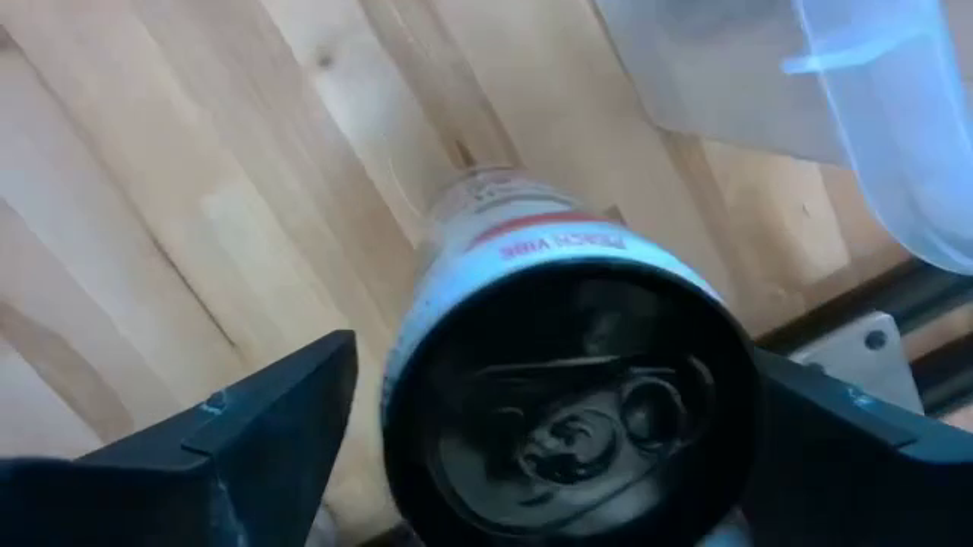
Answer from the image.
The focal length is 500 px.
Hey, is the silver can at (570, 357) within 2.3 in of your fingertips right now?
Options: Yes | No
Yes
